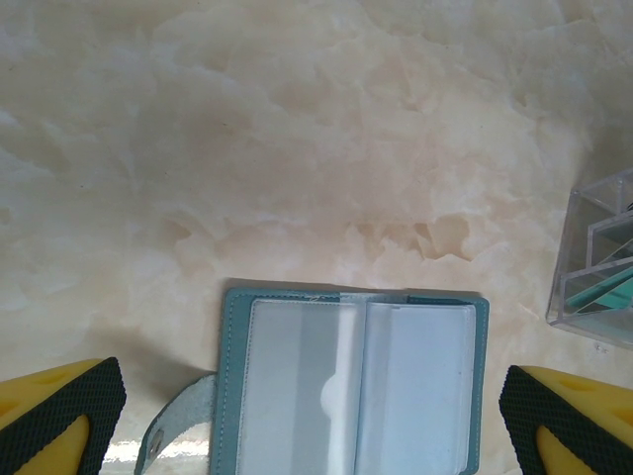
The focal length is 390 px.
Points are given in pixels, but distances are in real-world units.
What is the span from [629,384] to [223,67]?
354 mm

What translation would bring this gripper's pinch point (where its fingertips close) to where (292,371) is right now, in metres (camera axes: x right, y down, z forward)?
(-0.009, 0.028, 0.090)

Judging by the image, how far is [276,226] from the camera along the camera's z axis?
19.2 centimetres

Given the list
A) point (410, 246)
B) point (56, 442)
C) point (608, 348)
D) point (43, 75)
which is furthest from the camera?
point (608, 348)

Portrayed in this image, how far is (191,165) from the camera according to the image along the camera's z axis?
0.178 m

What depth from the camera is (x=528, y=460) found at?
0.084 m

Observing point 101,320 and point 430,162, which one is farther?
point 430,162

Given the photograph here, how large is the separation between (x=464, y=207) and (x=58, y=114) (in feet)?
0.698

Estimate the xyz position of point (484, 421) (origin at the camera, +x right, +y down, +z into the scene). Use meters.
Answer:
(0.107, 0.111, 0.238)

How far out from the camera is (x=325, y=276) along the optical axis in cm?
20.1

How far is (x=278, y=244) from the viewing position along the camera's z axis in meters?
0.192

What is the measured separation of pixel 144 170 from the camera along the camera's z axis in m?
0.171

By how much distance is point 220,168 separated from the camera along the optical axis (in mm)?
182

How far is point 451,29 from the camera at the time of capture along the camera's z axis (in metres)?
0.231

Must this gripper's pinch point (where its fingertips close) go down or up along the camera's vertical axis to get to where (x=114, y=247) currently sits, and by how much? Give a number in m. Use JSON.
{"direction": "up", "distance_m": 0.031}

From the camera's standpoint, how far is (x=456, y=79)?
232 mm

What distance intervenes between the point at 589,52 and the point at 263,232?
0.892ft

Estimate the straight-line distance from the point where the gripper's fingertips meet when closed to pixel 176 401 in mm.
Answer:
94

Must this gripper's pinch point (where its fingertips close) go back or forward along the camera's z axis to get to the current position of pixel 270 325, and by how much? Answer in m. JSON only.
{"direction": "forward", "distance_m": 0.089}

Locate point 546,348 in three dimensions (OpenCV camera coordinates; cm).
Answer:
(15.8, 7.2, 25.7)

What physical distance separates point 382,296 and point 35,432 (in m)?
0.168

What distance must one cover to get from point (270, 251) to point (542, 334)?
194mm

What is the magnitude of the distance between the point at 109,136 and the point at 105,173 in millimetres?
16

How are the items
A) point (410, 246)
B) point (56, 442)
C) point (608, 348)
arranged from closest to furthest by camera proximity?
point (56, 442)
point (410, 246)
point (608, 348)

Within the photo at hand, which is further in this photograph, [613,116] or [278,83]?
[613,116]

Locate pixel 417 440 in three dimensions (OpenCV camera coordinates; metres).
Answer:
(0.058, 0.108, 0.209)

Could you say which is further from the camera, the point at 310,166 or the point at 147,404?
the point at 310,166
